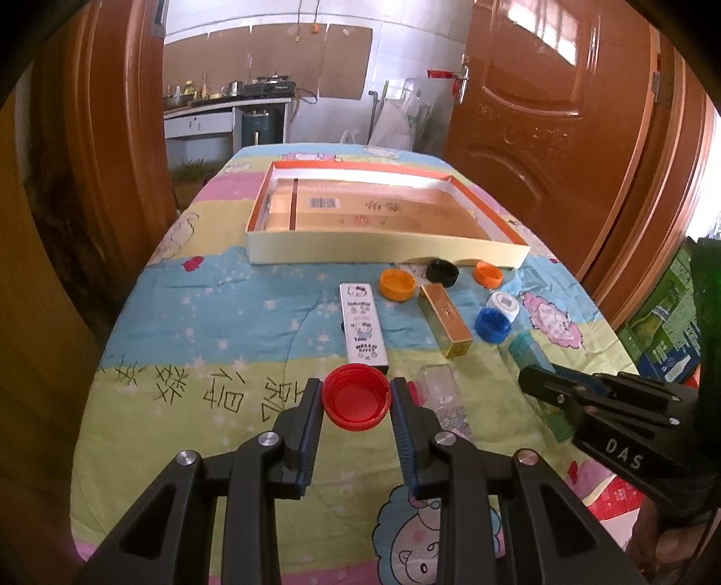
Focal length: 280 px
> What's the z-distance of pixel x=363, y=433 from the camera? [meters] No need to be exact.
approximately 0.14 m
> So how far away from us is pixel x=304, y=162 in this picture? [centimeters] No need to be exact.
approximately 37 cm
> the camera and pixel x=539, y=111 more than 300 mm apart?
yes
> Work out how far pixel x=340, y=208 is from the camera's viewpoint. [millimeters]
approximately 317 mm
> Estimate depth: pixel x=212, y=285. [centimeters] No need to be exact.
approximately 21 cm
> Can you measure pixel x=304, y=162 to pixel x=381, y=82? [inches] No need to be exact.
approximately 78 in
